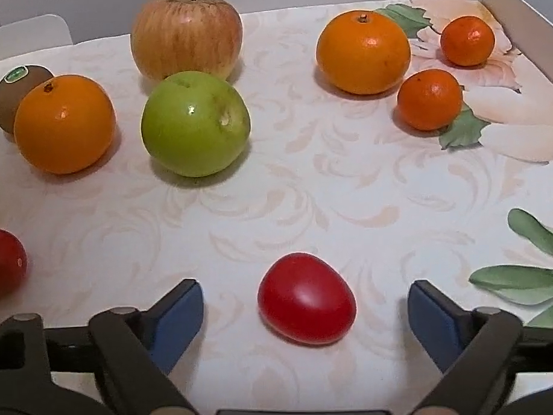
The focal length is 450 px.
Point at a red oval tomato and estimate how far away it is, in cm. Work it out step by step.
Location: (307, 301)
Edge pixels: (266, 272), (347, 330)
Size in the image = sqrt((347 - 266)**2 + (330 - 272)**2) = 100 px
Actual size ~ 3.6 cm
Depth = focal length * actual size / size in the image = 450 * 3.6 / 100 = 16.2 cm
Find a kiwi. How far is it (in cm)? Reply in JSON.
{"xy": [19, 81], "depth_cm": 25.2}
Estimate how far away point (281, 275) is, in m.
0.157
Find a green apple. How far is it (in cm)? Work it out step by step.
Location: (193, 116)
Edge pixels: (147, 100), (243, 148)
Size in the image = sqrt((243 - 147)**2 + (148 - 100)**2) = 107 px
Actual size ~ 5.2 cm
Depth = focal length * actual size / size in the image = 450 * 5.2 / 107 = 21.9 cm
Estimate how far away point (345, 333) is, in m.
0.157
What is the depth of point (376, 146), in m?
0.238
